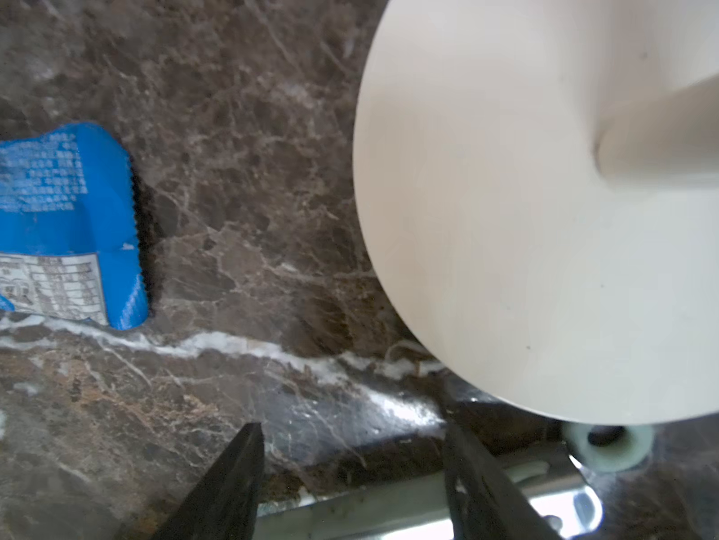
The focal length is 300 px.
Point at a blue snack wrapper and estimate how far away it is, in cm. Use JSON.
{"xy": [30, 233], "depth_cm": 9.6}
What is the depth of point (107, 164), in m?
0.10
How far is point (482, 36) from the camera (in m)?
0.07
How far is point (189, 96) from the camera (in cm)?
9.3
